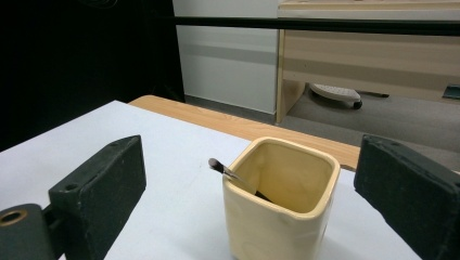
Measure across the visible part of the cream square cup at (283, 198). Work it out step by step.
Actual size ≈ 8.2 cm
Endpoints: (224, 198), (332, 198)
Apparent size = 332 - 224 = 108 px
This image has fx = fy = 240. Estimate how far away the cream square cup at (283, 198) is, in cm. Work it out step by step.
Distance from the camera = focal length * actual size / apparent size = 240 * 8.2 / 108 = 18.2 cm
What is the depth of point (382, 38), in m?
1.085
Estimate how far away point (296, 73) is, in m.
1.400
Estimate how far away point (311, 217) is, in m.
0.154
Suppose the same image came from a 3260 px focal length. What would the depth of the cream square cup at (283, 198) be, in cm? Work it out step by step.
Distance from the camera = focal length * actual size / apparent size = 3260 * 8.2 / 108 = 247.5 cm
